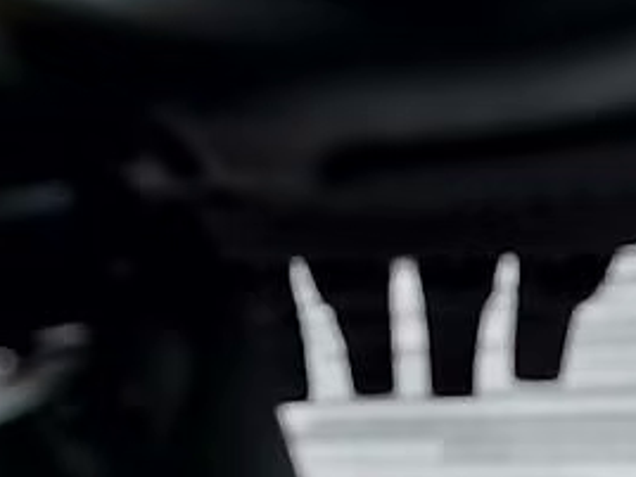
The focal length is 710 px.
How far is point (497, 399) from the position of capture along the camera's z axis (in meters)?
0.717

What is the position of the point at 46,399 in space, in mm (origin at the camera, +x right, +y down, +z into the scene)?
(-23, 14, 65)

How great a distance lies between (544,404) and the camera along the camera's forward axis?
2.274 ft

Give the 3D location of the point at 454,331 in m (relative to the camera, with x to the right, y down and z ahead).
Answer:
(0.025, 0.017, 0.132)

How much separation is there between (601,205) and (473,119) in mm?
17

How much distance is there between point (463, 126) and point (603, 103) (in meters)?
0.012

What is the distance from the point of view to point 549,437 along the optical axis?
0.670m

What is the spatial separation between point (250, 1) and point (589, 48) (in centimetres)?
2.6

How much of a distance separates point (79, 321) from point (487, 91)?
4.2 centimetres

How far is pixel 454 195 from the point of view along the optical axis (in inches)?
2.69

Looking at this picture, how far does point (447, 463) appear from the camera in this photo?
700 mm

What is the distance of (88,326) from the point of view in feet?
0.227

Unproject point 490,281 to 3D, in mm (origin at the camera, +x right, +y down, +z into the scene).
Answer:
(30, 7, 123)

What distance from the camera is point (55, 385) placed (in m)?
0.065

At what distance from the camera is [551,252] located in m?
0.081

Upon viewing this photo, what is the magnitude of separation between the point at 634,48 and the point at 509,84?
0.010 metres

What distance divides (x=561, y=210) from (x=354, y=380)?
0.260ft

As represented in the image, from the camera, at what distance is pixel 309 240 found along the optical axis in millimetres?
75
